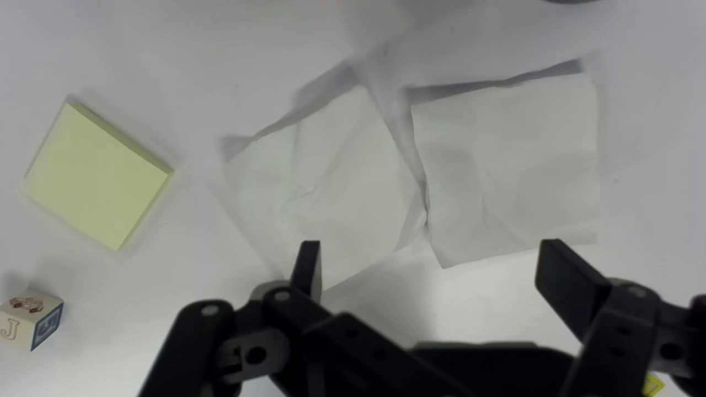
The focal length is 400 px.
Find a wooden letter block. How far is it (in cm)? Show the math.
Position in the image: (30, 320)
Endpoints: (21, 348), (35, 290)
Span in pixels = √((35 - 21)² + (348 - 290)²) = 60 px
True span ≈ 4.4 cm
Distance from the camera = focal length × true span / span in pixels = 400 × 4.4 / 60 = 29.3 cm
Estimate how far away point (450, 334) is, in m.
0.33
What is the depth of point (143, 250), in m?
0.32
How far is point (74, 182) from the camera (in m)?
0.29
